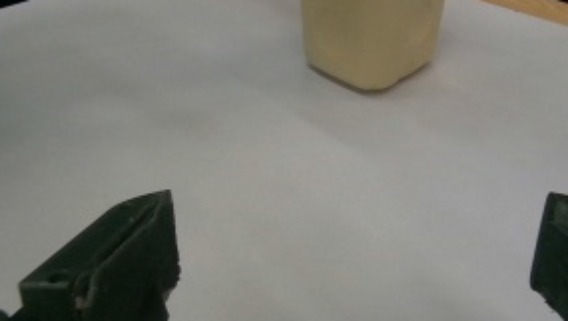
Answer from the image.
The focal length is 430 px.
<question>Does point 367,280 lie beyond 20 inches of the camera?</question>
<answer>no</answer>
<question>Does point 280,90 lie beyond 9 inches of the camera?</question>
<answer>yes</answer>
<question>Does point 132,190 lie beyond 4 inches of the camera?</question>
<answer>yes</answer>
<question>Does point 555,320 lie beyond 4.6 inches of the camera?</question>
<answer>yes</answer>
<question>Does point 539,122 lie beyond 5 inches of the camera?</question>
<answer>yes</answer>
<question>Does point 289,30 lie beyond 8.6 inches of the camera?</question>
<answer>yes</answer>
